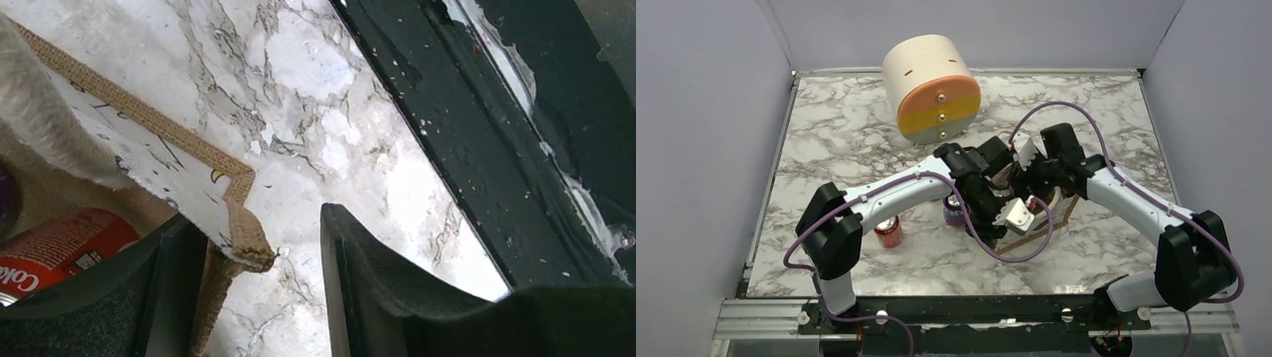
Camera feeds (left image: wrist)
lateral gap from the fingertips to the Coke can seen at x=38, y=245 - left 3.6 in
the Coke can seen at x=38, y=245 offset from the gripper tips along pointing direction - 0.3 in
